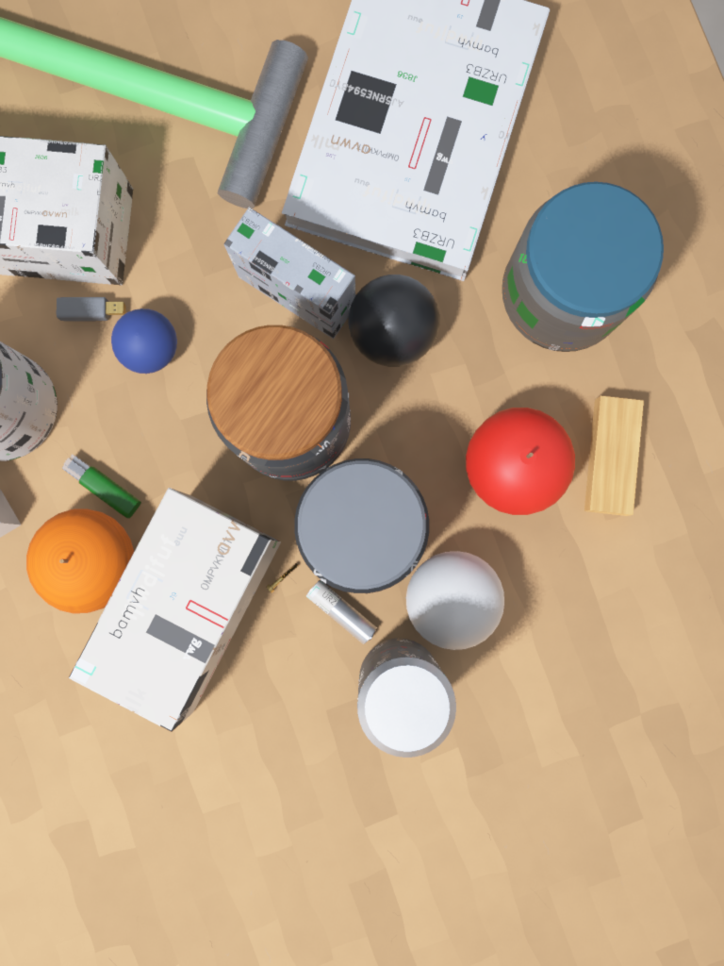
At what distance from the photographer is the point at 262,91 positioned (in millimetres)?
664

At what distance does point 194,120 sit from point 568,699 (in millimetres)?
465

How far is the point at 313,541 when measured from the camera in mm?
571

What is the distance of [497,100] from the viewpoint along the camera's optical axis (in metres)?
0.662

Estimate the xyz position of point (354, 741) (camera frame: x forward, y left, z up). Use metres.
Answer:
(0.657, 0.005, -0.171)

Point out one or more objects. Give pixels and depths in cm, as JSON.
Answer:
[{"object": "ball", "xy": [143, 341], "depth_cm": 63.5}, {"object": "box", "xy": [174, 609], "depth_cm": 59.1}]

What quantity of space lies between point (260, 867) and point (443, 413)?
325mm

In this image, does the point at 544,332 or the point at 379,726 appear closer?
the point at 379,726

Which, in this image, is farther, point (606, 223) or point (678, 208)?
point (678, 208)

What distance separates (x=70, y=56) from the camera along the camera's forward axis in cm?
66.6

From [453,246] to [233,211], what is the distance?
156 millimetres

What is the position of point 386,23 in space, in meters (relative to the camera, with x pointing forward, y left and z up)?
(0.667, -0.017, 0.310)

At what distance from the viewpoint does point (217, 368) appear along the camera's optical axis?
546 mm

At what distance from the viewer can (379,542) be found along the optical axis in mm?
571

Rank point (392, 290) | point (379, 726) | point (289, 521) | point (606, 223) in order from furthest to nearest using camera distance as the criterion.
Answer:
point (289, 521) → point (392, 290) → point (606, 223) → point (379, 726)

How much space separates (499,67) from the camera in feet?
2.179

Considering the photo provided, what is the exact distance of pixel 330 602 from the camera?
64.9 centimetres

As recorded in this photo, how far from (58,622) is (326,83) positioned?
0.403 metres
